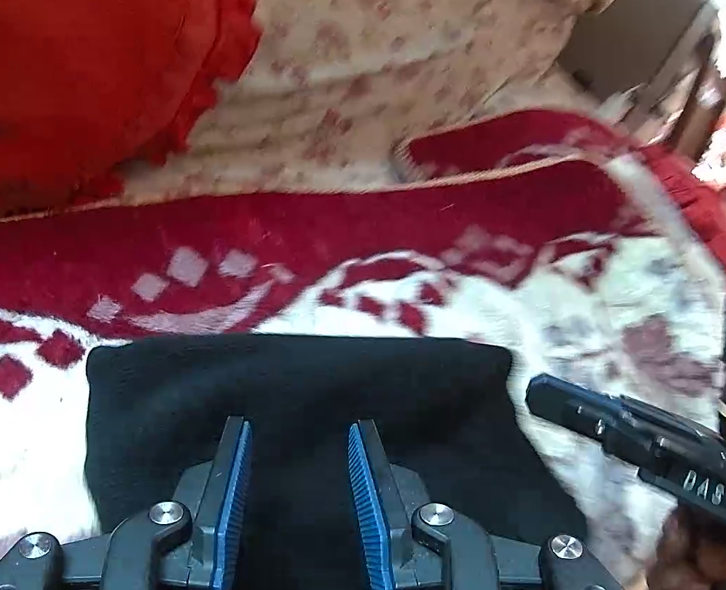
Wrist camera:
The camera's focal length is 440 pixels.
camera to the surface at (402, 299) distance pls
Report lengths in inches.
The camera is 11.6 inches from the surface at (402, 299).

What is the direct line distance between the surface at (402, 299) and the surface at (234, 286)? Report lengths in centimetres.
Just about 11.3 centimetres.

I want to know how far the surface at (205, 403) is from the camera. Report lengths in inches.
It's 5.7 inches away.

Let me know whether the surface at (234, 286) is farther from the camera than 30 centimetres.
Nope.

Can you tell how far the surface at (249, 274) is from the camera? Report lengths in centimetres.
Maybe 25.1 centimetres.

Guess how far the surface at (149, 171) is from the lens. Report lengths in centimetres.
It's about 33.8 centimetres away.

